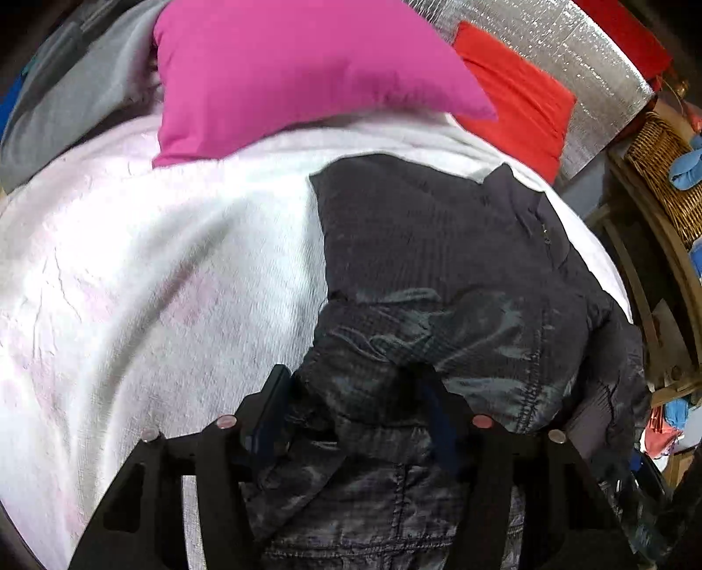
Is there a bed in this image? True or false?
true
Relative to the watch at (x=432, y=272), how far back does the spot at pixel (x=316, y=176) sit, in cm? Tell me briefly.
I can't see the watch here.
